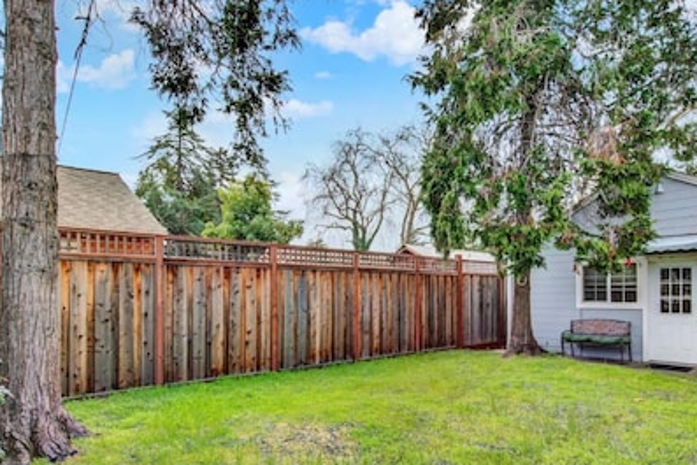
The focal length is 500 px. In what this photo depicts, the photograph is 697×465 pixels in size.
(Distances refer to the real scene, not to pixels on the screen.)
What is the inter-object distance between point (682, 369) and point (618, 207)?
303cm

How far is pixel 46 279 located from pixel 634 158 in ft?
27.1

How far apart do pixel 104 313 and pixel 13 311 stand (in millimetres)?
2344

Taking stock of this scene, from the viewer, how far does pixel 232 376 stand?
23.8 feet

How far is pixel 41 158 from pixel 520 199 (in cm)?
670

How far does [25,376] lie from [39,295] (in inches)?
24.9

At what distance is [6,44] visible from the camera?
4.33 m

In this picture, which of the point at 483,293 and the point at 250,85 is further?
the point at 483,293

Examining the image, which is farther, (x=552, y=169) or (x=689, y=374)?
(x=552, y=169)

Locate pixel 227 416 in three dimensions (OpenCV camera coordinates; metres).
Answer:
(-1.23, 1.91, 5.04)

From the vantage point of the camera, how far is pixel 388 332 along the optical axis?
31.3 ft

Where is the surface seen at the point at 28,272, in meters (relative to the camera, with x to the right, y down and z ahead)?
(-2.46, 0.34, 4.06)

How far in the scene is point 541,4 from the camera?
9094mm

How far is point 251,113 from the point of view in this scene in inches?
241

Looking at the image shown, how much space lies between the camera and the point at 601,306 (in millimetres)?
9388

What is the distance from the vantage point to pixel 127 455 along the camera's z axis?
3.93 metres

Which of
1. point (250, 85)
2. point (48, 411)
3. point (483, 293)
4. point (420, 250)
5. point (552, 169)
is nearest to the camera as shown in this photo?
point (48, 411)

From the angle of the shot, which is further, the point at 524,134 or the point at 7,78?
the point at 524,134

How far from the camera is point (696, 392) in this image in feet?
19.4

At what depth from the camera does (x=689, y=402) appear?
5397 mm

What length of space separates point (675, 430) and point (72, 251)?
6.76 metres

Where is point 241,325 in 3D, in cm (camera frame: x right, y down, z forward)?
(-158, 143, 750)

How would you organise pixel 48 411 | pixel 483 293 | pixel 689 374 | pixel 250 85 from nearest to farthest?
pixel 48 411 < pixel 250 85 < pixel 689 374 < pixel 483 293
